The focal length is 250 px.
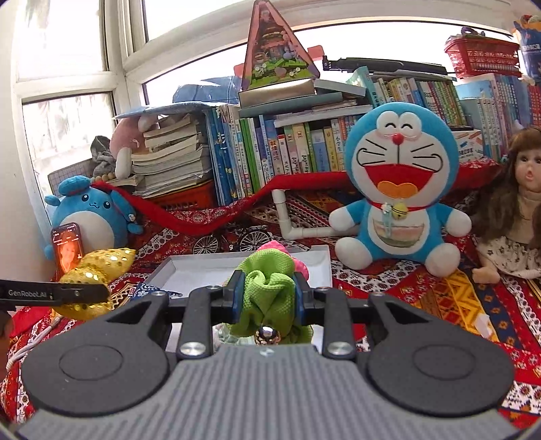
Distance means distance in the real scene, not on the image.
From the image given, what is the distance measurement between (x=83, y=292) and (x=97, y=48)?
91.8cm

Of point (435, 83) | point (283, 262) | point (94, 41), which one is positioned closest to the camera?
point (283, 262)

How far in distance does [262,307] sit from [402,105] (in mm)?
313

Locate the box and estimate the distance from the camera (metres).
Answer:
[203,267], 0.450 metres

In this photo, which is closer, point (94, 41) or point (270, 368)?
point (270, 368)

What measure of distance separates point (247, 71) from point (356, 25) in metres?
0.340

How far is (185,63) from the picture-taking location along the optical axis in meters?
0.669

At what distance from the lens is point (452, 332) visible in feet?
0.172

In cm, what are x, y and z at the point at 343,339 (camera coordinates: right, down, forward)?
(2.1, 3.4, 6.1)

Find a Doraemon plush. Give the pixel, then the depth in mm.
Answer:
(399, 190), 299 mm

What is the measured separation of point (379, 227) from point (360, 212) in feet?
0.138

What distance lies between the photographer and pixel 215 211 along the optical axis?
0.523m

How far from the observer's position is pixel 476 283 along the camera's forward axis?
253 millimetres

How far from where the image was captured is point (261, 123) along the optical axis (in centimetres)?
49.4

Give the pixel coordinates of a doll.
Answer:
[517, 210]

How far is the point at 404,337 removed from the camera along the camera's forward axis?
5.5 centimetres

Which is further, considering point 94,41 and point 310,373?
point 94,41

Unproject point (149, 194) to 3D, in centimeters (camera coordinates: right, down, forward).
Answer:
(-27.4, -5.0, 53.8)

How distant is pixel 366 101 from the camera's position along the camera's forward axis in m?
0.445

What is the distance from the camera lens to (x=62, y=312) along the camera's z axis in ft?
0.549
